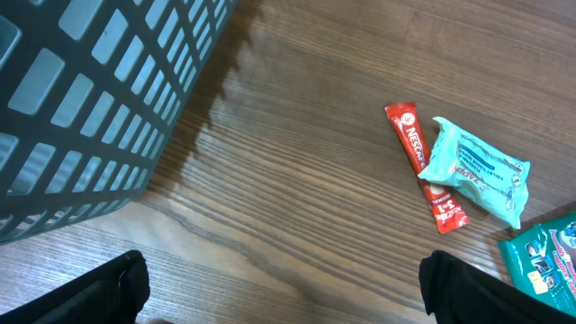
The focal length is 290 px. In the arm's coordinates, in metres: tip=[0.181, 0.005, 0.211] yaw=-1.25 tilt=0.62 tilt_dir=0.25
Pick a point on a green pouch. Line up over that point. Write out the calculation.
Green pouch: pixel (538, 253)
Going straight down, the gripper lands at: (277, 226)
Error right in the image: about 0.283 m
Error up in the image: about -0.028 m
Image right, in the arm's axes = (cos(yaw), sin(yaw)) = (cos(-1.25), sin(-1.25)) = (0.315, -0.949)
Image up, in the arm's axes = (-sin(yaw), cos(yaw)) = (0.949, 0.315)
Move = error right * image right + error up * image up = 0.283 * (0.315, -0.949) + (-0.028) * (0.949, 0.315) = (0.063, -0.277) m
Target = tip + move = (0.181, 0.005) + (0.063, -0.277) = (0.244, -0.272) m
Length of the move = sqrt(0.063^2 + (-0.277)^2) = 0.284 m
Lined up to begin with (within 0.02 m)? 0.284 >= 0.02, so no
